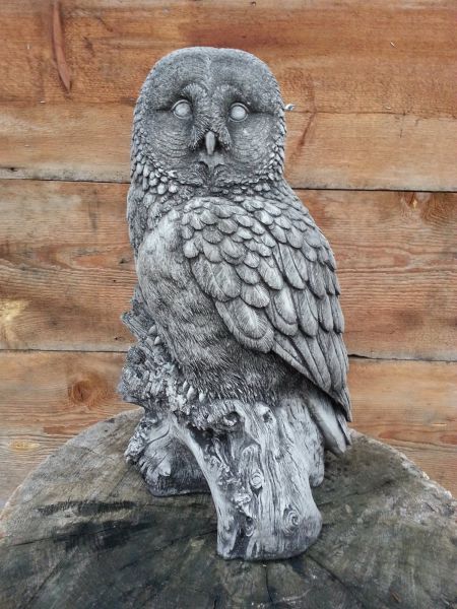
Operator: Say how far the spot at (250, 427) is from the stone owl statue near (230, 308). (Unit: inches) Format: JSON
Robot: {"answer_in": 4.5}
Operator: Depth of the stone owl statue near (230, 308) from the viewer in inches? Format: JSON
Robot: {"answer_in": 31.4}
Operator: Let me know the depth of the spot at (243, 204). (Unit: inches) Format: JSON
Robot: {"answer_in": 32.3}
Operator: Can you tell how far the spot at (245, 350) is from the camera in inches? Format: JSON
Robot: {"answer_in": 32.3}
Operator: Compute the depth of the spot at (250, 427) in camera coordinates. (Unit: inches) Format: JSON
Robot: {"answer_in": 32.5}
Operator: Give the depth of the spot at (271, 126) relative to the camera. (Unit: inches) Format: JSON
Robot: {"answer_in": 32.3}
